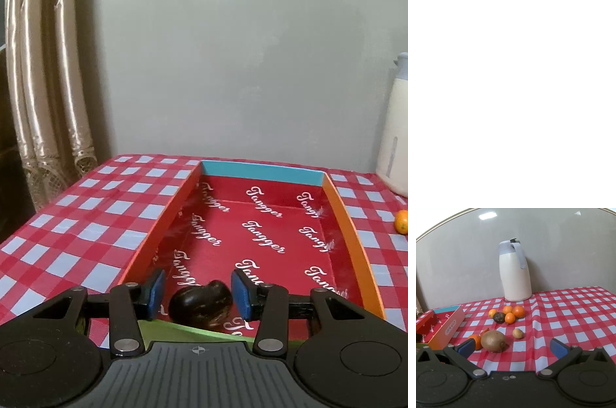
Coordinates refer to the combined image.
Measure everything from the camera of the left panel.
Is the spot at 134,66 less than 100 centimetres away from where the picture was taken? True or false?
true
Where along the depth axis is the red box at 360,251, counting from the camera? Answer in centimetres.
approx. 16 centimetres
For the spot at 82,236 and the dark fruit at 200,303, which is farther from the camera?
the spot at 82,236
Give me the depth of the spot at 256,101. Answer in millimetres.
approx. 472 millimetres
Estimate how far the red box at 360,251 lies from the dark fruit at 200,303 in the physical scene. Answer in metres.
approx. 0.13 metres
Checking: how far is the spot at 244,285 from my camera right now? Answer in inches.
approx. 4 inches
